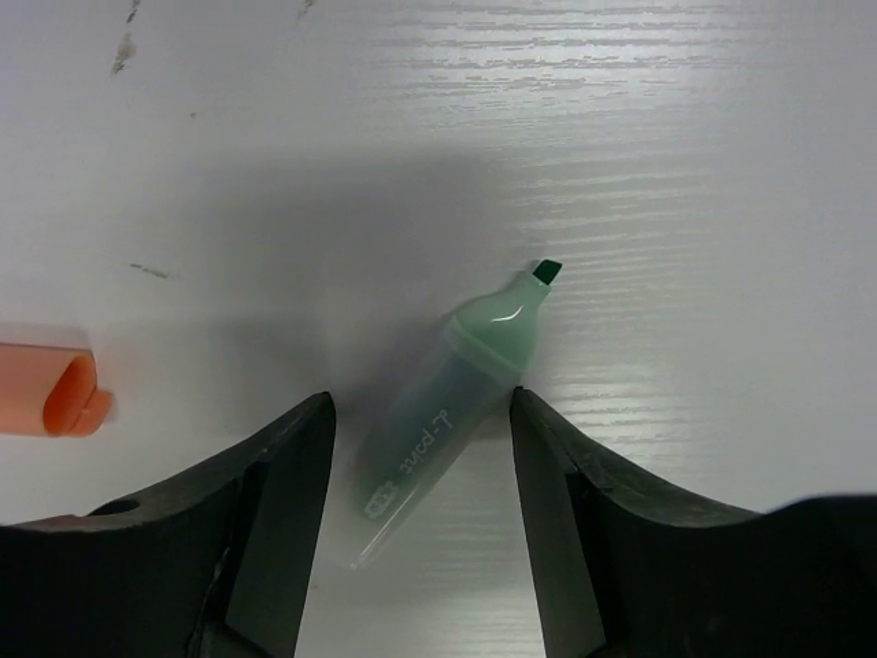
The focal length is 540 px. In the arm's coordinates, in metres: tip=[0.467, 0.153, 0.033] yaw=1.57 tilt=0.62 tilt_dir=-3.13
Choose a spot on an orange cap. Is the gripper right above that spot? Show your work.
Orange cap: at (50, 394)
Where the gripper would land: (422, 403)
Error right in the image ≈ -0.095 m
Error up in the image ≈ 0.008 m
Image right, in the arm's axes = (cos(yaw), sin(yaw)) = (cos(1.57), sin(1.57)) = (0.001, 1.000)
Image up, in the arm's axes = (-sin(yaw), cos(yaw)) = (-1.000, 0.001)
Move = error right * image right + error up * image up = -0.095 * (0.001, 1.000) + 0.008 * (-1.000, 0.001) = (-0.008, -0.095) m
Goal = tip + move = (0.467, 0.153) + (-0.008, -0.095) = (0.459, 0.058) m
Distance to move = sqrt((-0.008)^2 + (-0.095)^2) = 0.095 m
Lined up (within 0.02 m)? 0.095 >= 0.02, so no
